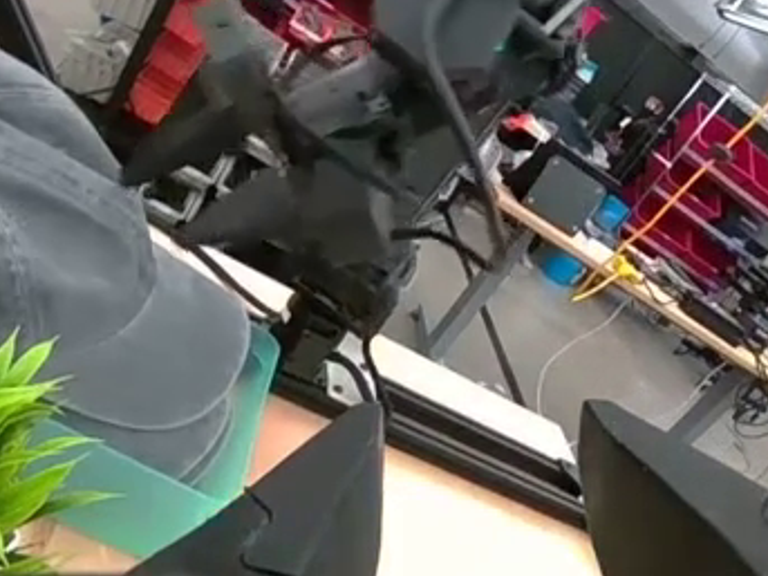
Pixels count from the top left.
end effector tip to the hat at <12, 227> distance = 0.31 m
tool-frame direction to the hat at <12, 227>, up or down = down
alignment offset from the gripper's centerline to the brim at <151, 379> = left by 0.15 m; down by 0.12 m
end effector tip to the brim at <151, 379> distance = 0.33 m
